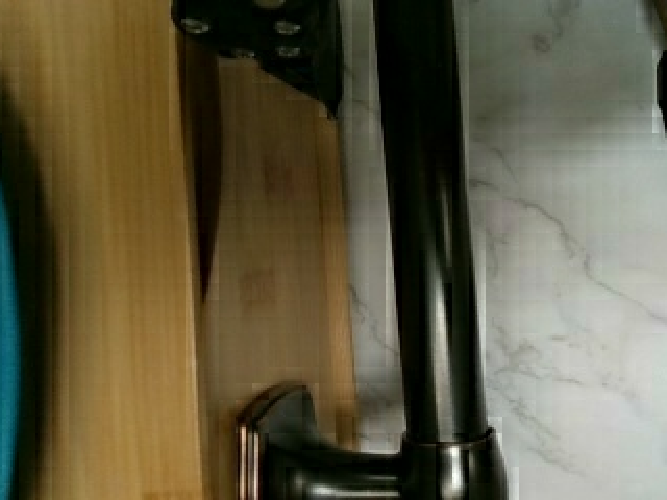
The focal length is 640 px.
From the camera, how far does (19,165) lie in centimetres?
15.0

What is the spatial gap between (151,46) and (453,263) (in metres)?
0.088

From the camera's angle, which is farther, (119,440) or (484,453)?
(484,453)

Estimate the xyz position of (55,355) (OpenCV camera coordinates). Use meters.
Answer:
(-0.061, 0.023, 0.147)

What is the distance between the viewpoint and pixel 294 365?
0.666ft

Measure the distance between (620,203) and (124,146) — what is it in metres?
0.177

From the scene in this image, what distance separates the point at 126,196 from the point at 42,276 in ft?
0.087

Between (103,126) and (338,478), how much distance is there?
0.104 meters

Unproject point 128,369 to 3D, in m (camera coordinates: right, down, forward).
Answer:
(-0.044, 0.026, 0.142)

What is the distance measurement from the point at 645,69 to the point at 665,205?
0.051 meters

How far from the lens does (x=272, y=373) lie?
0.185 m

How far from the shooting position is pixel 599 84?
236 millimetres

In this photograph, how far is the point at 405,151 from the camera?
0.167 metres

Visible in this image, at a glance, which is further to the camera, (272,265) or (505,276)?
(505,276)

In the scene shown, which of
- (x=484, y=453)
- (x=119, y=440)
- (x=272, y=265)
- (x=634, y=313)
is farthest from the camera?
(x=634, y=313)

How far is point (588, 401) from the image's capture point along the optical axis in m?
0.238

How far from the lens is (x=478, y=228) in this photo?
9.84 inches

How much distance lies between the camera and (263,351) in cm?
18.1

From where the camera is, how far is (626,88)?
23.3cm

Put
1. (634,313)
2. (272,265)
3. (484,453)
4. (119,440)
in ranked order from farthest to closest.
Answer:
(634,313), (272,265), (484,453), (119,440)

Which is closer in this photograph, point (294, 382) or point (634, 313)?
point (294, 382)

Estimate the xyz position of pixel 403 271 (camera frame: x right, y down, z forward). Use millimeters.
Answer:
(18, 6, 169)

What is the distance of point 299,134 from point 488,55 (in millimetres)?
86
